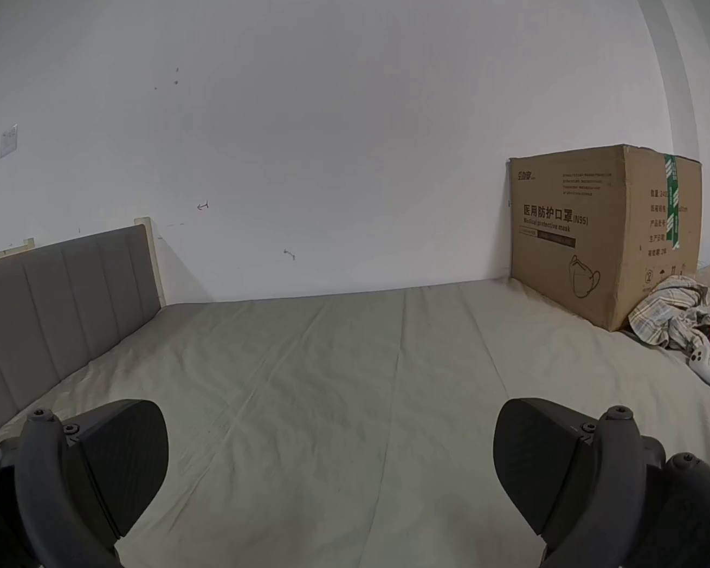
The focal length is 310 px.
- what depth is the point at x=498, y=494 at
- 32.4 centimetres
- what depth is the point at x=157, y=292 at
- 112.2 centimetres
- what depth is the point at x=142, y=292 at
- 99.1 centimetres
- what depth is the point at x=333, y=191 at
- 110.6 centimetres
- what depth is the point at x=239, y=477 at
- 37.6 centimetres
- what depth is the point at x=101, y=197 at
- 102.7 centimetres
